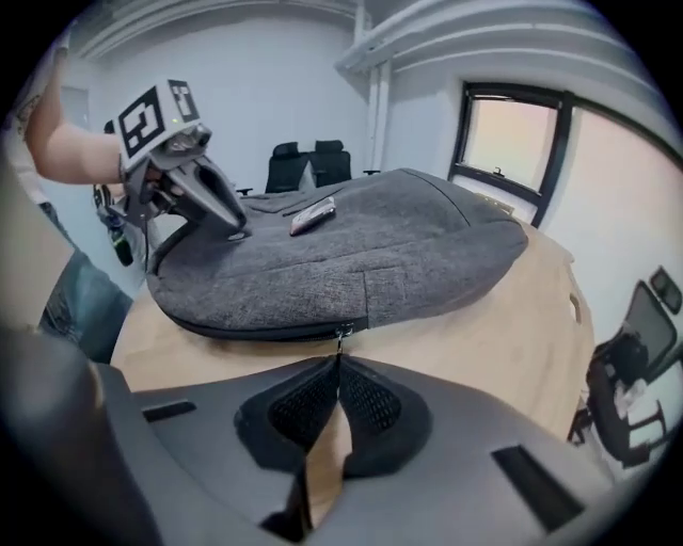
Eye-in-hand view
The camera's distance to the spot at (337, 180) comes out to 5.3 feet.
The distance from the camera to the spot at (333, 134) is 4.8 feet.
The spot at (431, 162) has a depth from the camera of 3.7 feet.
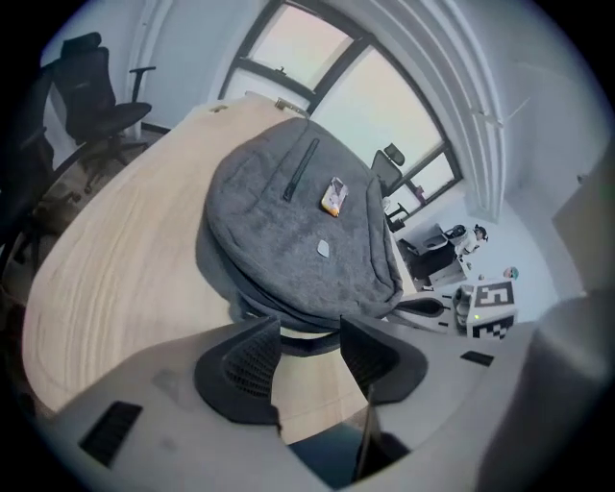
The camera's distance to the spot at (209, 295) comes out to 0.4 feet.
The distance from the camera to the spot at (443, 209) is 6.5 feet.
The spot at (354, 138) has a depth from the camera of 4.6 feet.
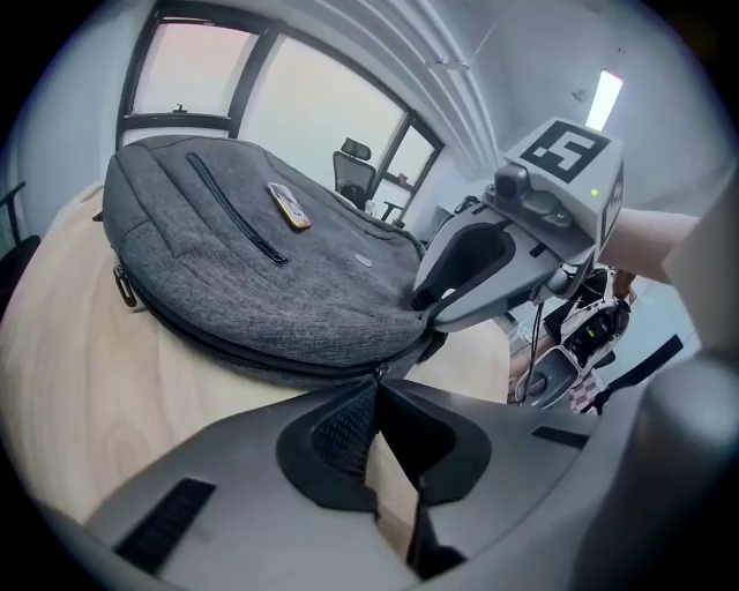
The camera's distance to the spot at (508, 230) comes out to 0.4 feet.
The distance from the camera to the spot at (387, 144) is 5.4 feet.
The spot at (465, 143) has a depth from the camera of 6.1 feet.
